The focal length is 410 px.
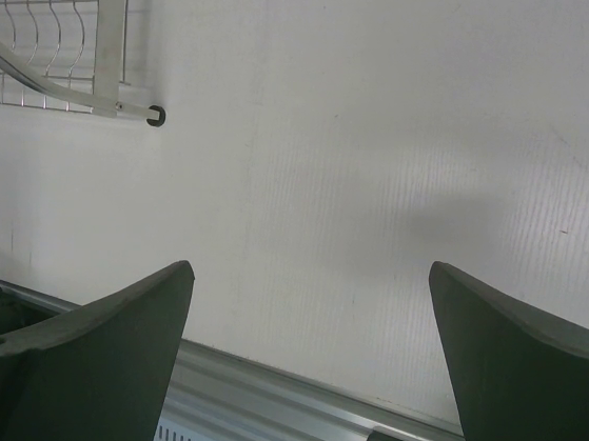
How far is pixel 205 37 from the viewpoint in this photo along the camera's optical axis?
0.437m

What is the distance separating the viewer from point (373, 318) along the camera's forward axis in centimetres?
37.8

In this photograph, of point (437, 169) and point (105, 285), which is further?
point (105, 285)

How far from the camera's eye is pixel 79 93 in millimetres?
374

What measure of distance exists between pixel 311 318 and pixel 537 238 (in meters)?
0.214

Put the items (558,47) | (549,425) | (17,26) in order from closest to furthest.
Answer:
(549,425) → (558,47) → (17,26)

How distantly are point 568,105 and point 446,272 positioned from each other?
25.4cm

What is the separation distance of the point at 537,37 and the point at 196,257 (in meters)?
0.381

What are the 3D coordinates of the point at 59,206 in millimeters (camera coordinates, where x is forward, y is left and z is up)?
(553, 311, 18)

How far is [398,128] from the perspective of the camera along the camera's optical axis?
35.7 cm

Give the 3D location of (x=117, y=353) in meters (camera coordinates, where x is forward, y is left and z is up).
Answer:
(0.097, 0.041, -0.031)

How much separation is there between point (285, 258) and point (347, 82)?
0.586 ft

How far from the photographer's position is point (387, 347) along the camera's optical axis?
1.230 ft

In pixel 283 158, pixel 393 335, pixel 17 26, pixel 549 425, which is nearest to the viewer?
pixel 549 425

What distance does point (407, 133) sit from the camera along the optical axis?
354 mm

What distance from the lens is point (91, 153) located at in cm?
52.0

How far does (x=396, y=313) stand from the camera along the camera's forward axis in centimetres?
36.9

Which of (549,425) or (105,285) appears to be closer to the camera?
(549,425)

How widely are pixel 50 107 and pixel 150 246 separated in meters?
0.241

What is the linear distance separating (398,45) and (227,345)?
34.7 centimetres

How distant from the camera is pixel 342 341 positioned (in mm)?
393

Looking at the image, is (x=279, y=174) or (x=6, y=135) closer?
(x=279, y=174)

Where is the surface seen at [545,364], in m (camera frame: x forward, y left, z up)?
(0.074, -0.047, -0.027)
